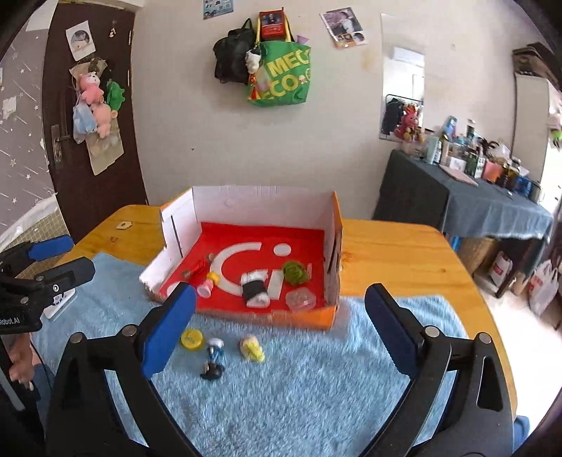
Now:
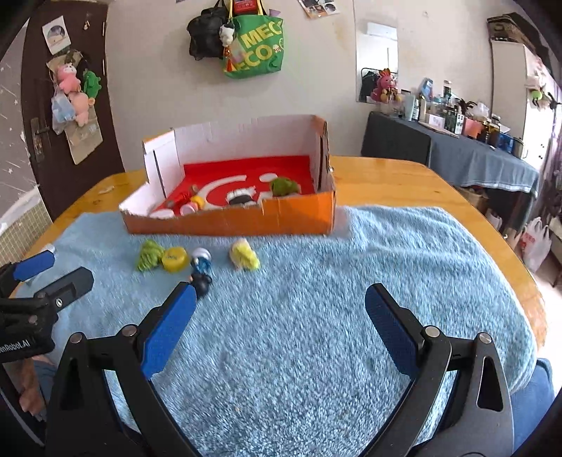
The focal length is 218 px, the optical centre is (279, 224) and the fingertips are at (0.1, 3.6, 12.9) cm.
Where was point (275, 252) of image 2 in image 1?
[279, 347]
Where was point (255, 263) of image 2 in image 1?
[261, 358]
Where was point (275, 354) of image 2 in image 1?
[268, 431]
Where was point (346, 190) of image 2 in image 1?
[354, 270]
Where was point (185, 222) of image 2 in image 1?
[201, 307]
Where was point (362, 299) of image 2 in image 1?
[342, 397]
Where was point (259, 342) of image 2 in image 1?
[258, 421]
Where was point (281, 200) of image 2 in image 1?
[287, 315]
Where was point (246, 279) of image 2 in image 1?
[252, 369]
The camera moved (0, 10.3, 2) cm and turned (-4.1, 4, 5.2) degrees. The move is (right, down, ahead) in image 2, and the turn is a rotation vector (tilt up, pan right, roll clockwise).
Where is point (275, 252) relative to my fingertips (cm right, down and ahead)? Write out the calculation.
Same point in image 1: (279, 347)
Lens distortion: too large to triangulate
Depth by eye ≈ 22.2 cm
Right of the camera = (x - centre x) * depth / focal length = (275 - 279) * 22.2 / 218 = -0.4 cm
Down from the camera = (y - centre y) * depth / focal length = (252 - 224) * 22.2 / 218 = 2.9 cm
Offset = (right, down, depth) - fingertips = (-0.4, 2.9, 22.2) - (0.1, 3.6, 12.9) = (-0.5, -0.7, 9.3) cm
Is that point where the fingertips would close? no
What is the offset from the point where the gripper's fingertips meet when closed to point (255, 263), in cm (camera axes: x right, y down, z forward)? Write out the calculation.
Same point in image 1: (261, 358)
Lens distortion: too large to triangulate
Depth by eye ≈ 20.4 cm
Right of the camera = (x - centre x) * depth / focal length = (255 - 279) * 20.4 / 218 = -2.2 cm
Down from the camera = (y - centre y) * depth / focal length = (263 - 224) * 20.4 / 218 = 3.6 cm
Offset = (right, down, depth) - fingertips = (-2.2, 3.6, 20.4) - (0.1, 3.6, 12.9) = (-2.3, 0.0, 7.5) cm
Is that point where the fingertips would close? no
